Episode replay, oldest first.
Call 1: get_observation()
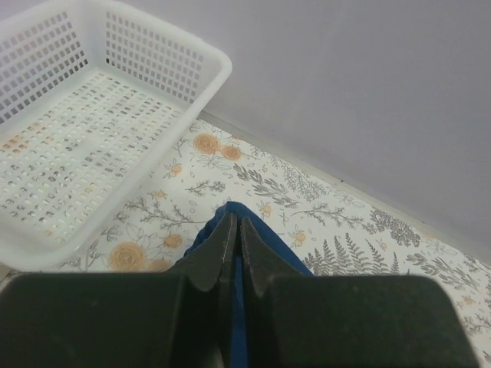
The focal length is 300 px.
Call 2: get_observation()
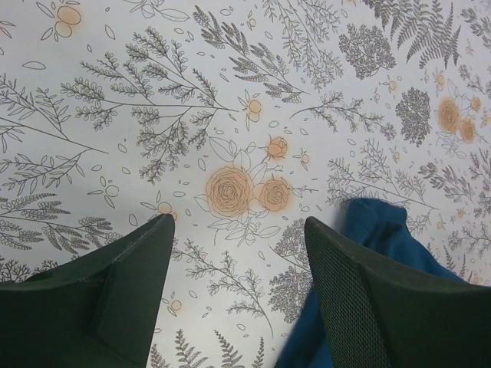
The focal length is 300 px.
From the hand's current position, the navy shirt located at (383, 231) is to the right.
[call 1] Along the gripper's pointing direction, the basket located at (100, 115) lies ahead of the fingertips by 11.0in.
